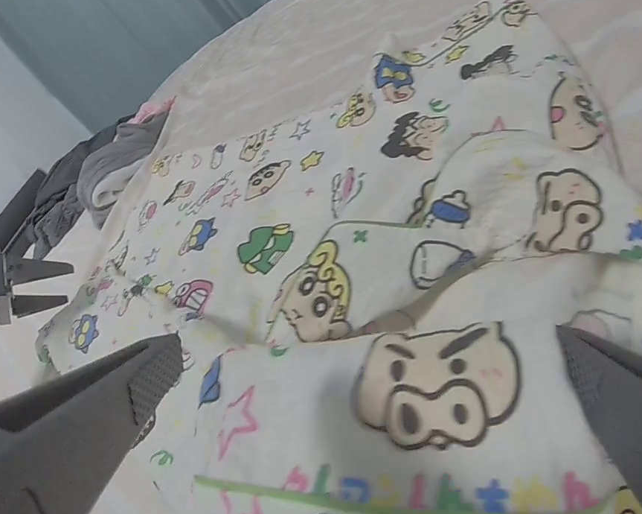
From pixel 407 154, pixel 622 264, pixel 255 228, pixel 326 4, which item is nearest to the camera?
pixel 622 264

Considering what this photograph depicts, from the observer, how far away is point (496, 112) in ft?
0.596

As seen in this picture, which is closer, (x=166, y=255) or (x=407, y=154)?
(x=407, y=154)

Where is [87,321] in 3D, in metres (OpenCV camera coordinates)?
(-0.251, 0.080, 0.395)

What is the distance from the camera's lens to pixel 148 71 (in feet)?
6.225

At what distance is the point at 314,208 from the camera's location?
0.286 meters

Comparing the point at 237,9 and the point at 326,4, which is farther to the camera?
the point at 237,9

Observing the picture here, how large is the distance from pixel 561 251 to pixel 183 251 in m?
0.340

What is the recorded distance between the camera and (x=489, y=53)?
24.2 centimetres

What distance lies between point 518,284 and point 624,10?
0.721ft

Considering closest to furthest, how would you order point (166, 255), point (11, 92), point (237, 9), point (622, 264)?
point (622, 264), point (166, 255), point (237, 9), point (11, 92)

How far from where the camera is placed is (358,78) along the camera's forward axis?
1.188 ft

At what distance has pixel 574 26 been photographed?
202mm

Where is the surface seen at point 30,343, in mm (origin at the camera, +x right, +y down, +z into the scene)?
(-452, 160, 542)

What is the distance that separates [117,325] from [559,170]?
374 mm

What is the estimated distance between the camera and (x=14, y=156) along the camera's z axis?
212.5 centimetres

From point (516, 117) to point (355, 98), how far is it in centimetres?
16.9

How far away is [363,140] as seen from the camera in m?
0.276

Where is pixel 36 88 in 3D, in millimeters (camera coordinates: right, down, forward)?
(-2001, -1019, 2145)

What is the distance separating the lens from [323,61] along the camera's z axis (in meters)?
0.464

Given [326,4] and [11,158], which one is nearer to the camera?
[326,4]

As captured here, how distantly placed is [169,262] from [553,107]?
14.41 inches

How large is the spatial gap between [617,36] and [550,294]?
0.609 ft
